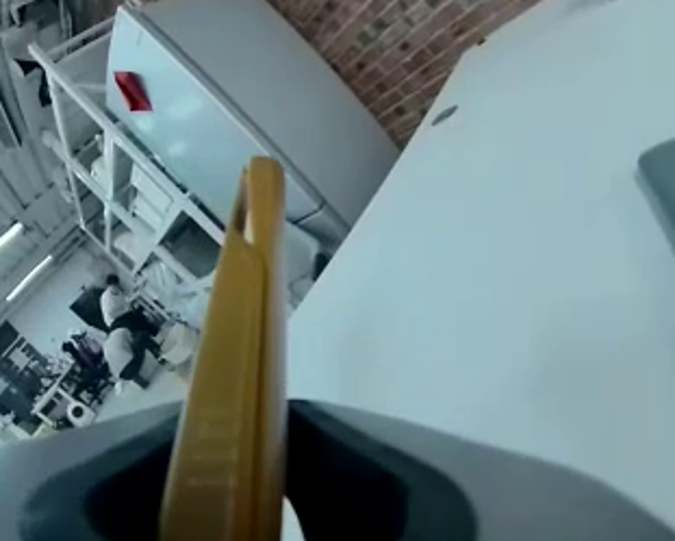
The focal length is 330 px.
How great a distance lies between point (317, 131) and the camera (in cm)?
102.9

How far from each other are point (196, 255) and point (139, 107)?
3.962 ft

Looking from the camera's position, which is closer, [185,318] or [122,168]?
[122,168]

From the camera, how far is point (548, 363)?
17.6cm

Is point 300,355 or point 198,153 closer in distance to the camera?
point 300,355

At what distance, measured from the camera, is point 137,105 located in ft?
2.938

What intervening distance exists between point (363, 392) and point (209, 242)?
2.012 m

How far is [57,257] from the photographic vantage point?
3.890 m

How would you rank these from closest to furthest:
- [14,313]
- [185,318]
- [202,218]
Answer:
[202,218] < [185,318] < [14,313]

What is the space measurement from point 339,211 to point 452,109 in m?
0.509

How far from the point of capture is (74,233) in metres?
4.129

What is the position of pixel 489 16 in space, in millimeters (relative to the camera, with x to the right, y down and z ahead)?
(521, -763, 849)

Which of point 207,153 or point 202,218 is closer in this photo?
point 207,153

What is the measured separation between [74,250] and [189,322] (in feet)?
11.507

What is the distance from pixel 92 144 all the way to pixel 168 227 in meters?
1.029

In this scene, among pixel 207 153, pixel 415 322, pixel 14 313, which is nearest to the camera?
pixel 415 322

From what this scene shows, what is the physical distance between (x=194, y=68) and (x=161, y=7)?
260mm

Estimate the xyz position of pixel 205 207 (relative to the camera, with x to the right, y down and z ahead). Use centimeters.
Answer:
(-56.0, -26.7, 129.9)

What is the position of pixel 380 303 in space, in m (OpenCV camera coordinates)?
(0.042, 0.032, 0.326)

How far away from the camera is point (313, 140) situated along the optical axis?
3.301 feet

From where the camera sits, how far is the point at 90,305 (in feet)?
13.711

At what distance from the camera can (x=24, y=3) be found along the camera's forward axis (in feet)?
3.041

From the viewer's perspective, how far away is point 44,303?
3714 mm
